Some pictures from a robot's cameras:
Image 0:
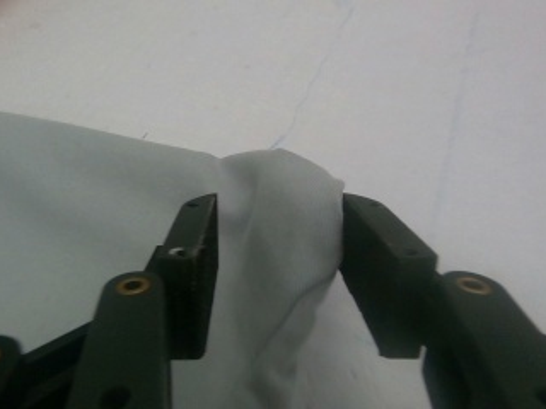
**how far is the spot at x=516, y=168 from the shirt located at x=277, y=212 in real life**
0.110 m

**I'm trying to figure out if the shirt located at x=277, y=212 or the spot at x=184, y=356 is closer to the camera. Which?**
the spot at x=184, y=356

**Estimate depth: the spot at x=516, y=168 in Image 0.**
0.153 m

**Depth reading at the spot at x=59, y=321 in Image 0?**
0.138 m

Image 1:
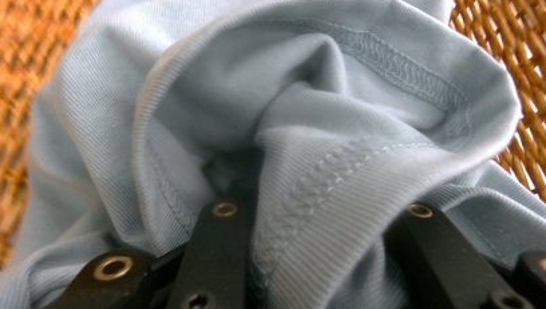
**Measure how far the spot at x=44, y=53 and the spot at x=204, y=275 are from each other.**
0.135 m

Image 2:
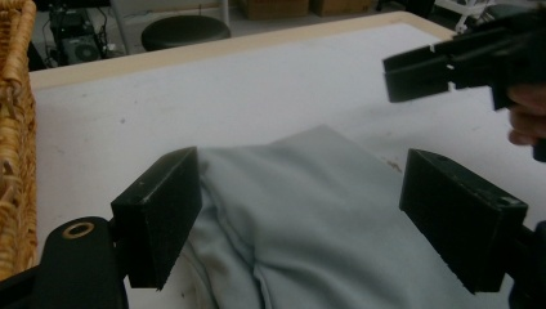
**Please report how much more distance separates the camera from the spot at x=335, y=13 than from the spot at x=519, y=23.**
2.174 m

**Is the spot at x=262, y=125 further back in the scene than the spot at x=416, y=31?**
no

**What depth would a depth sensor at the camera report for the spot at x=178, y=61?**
0.391 m

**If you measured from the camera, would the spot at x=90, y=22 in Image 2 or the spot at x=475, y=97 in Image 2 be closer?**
the spot at x=475, y=97 in Image 2

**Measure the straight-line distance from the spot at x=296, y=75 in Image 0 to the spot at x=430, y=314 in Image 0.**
0.169 m

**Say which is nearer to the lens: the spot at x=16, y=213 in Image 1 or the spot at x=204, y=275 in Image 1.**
the spot at x=204, y=275 in Image 1

